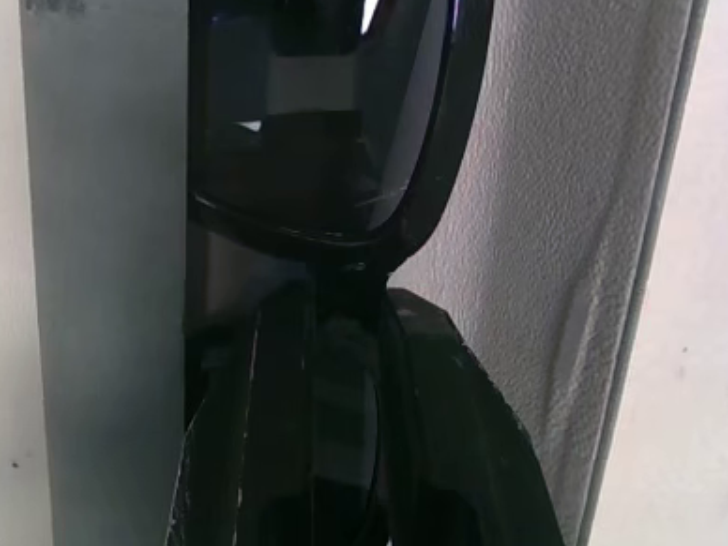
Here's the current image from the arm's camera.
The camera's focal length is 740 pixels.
Q: How far from point (383, 265) is point (588, 451)? In mm, please.
A: 83
Q: Tell me the distance between the camera and point (516, 372). In mm, please.
A: 165
Q: Depth reading at point (558, 244)? In mm, please.
A: 163
Q: I'd like the distance from the camera to point (383, 265). In mm, please.
A: 123
Q: distance between point (516, 372) and point (573, 466)? In mm, please.
A: 30
Q: Camera-to-point (588, 451) range? In mm, please.
A: 176
Q: So how far away from us is point (665, 184) in this picture? In mm, please.
A: 174
